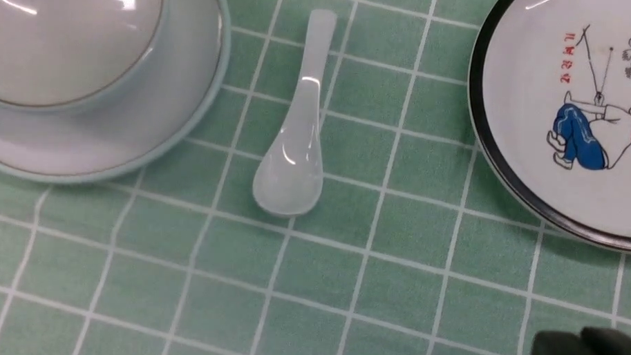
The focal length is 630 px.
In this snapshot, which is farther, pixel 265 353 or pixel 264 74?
pixel 264 74

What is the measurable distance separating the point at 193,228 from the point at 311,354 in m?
0.101

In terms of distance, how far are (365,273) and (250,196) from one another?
0.083m

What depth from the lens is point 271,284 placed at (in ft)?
1.190

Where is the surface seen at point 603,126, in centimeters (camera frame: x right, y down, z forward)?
(17.6, -3.1, 37.8)

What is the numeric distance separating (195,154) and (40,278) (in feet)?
0.374

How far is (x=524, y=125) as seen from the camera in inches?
14.86

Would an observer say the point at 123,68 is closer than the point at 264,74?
Yes

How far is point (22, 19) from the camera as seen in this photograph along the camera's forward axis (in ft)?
1.191

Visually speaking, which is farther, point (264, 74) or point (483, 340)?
point (264, 74)

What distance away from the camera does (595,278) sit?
356 mm

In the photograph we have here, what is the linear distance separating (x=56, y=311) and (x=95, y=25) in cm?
16.3

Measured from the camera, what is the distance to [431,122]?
38.7 cm

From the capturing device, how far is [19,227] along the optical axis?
0.381 m

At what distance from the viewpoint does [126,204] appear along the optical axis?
381 millimetres

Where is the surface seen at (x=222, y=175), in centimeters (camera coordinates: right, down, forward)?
(-5.6, -0.1, 38.3)

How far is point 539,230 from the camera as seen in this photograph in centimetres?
36.6

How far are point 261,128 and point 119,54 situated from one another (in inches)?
3.54

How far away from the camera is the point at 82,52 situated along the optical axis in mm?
358

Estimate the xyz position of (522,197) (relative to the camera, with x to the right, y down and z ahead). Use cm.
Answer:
(11.7, 1.1, 35.1)

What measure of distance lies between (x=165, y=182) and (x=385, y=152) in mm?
135
